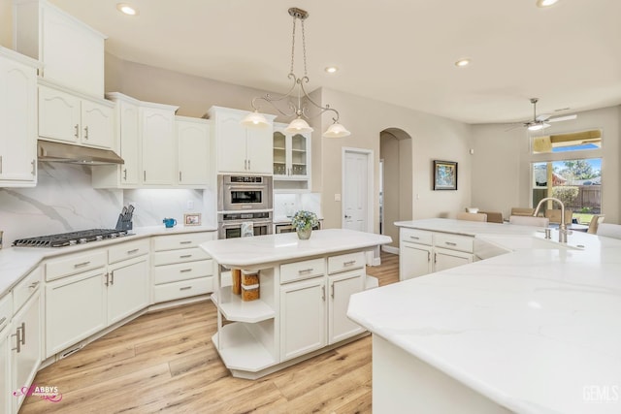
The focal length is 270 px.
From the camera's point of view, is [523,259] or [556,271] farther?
[523,259]

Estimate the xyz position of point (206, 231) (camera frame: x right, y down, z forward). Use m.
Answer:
(-1.31, 0.30, 3.43)

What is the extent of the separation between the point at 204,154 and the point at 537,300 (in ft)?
11.9

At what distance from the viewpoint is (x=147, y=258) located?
10.2 feet

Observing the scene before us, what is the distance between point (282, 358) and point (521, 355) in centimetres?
173

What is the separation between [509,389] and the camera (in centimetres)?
56

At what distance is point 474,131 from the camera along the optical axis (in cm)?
691

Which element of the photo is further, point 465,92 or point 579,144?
point 579,144

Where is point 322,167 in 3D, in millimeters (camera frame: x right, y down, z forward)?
(194, -637, 4391)

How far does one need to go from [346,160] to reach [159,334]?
144 inches

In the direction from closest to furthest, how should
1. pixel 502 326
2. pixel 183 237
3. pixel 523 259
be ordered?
pixel 502 326 < pixel 523 259 < pixel 183 237

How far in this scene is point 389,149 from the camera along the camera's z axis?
20.5ft

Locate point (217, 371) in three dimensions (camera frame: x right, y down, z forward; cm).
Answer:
(-71, 126, 209)

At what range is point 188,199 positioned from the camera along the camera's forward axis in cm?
387

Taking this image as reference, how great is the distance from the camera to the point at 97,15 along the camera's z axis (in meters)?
2.61

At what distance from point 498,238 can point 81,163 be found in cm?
422

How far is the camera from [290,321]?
6.77 ft

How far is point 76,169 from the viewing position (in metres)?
2.96

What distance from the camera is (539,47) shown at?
3.21 metres

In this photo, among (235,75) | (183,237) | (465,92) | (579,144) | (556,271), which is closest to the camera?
(556,271)

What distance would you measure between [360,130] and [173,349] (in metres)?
4.11

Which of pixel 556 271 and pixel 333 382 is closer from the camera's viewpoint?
pixel 556 271

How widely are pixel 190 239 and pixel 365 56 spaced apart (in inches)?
123
